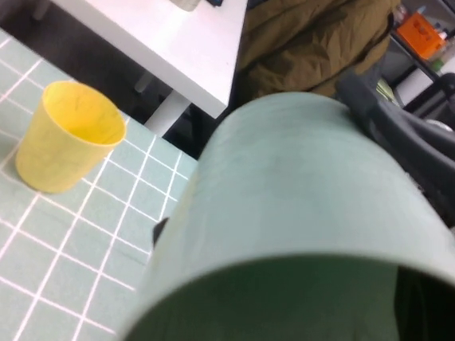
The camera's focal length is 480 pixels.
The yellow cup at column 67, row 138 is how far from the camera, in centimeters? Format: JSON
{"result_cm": 39.2}
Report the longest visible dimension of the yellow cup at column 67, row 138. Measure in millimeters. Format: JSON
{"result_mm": 102}
